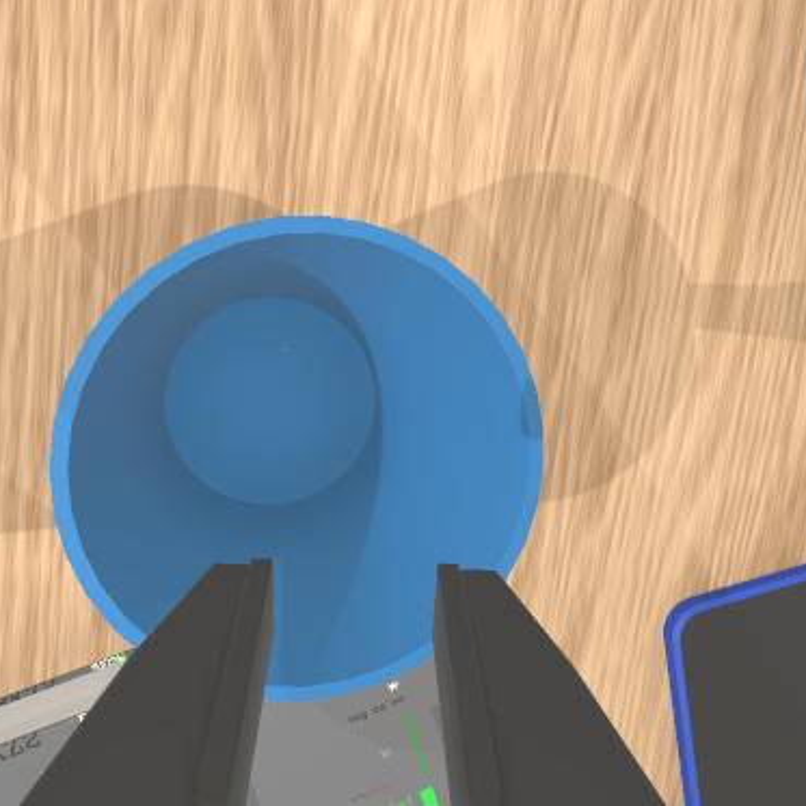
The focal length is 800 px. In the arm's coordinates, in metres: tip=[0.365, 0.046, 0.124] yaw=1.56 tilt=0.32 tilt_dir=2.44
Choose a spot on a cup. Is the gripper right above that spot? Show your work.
Cup: at (299, 441)
Where the gripper would land: (259, 406)
Gap right in the image ≈ 0.011 m
Gap up in the image ≈ -0.010 m
Image right, in the arm's axes = (cos(yaw), sin(yaw)) = (cos(1.56), sin(1.56)) = (0.011, 1.000)
Image up, in the arm's axes = (-sin(yaw), cos(yaw)) = (-1.000, 0.011)
Move = gap right × image right + gap up × image up = 0.011 × (0.011, 1.000) + (-0.010) × (-1.000, 0.011) = (0.010, 0.011) m
Goal = tip + move = (0.365, 0.046) + (0.010, 0.011) = (0.375, 0.057) m
Length of the move = √(0.010² + 0.011²) = 0.015 m
Lined up (within 0.02 m)? 0.015 < 0.02, so yes
